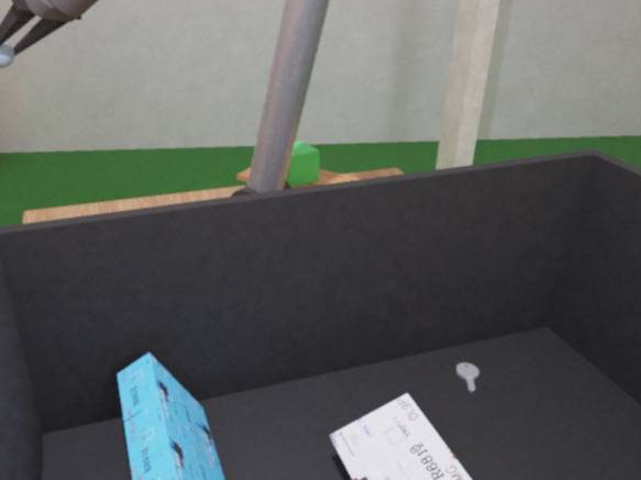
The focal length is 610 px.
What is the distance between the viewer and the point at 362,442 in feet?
1.714

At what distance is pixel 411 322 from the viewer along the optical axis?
66.9cm

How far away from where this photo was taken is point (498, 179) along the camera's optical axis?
620mm

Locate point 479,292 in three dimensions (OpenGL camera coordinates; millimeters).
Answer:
(173, -58, -686)

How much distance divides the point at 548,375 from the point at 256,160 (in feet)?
1.278

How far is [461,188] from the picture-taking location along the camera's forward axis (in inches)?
23.93

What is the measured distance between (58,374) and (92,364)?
0.031 meters

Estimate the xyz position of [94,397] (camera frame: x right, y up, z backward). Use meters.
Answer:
(-0.215, -0.150, -0.558)

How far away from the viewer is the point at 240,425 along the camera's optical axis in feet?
1.915

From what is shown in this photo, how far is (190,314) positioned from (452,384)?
28.7 cm

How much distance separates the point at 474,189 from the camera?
61.5 cm

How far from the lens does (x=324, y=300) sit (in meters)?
0.609

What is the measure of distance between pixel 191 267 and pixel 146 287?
43 millimetres

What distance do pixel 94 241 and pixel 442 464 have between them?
331 mm

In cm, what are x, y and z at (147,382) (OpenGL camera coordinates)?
(-14.5, -12.0, -49.7)

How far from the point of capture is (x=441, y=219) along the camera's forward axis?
0.617m

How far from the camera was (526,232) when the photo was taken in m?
0.669
